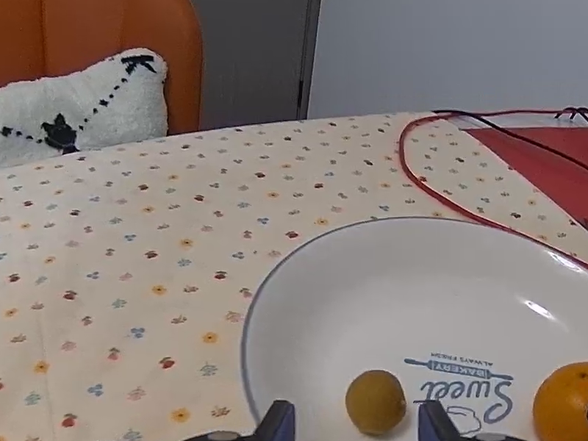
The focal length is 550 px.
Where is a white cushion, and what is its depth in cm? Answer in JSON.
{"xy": [13, 131], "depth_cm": 58.6}
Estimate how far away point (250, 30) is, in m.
1.71
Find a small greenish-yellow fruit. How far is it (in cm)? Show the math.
Location: (375, 403)
Edges: (356, 378), (396, 426)
Size in the image = √((396 − 356)² + (426 − 378)²) = 62 px
True size ≈ 2.7 cm
Distance from the camera = focal length × true size / size in the image = 550 × 2.7 / 62 = 24.0 cm
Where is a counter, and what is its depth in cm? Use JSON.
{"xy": [35, 263], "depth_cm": 29.3}
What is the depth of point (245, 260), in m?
0.32
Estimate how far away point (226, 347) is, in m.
0.26
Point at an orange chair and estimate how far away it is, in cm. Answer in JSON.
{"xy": [43, 12], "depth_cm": 65.2}
